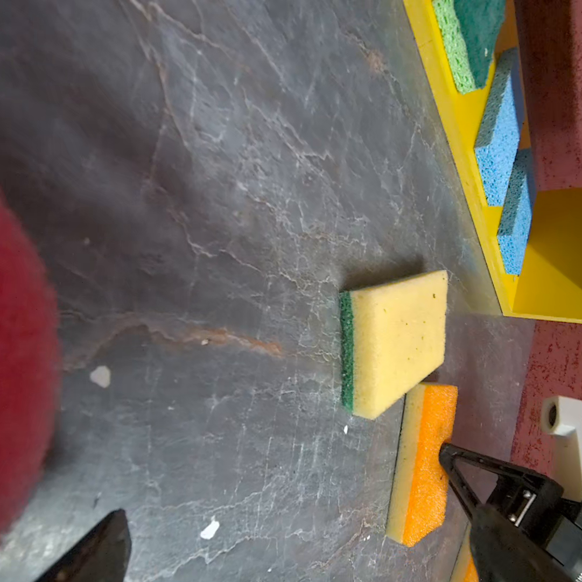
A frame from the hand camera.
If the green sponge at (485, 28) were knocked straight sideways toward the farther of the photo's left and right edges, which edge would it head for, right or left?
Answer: left
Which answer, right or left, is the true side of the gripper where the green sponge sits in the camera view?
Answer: right
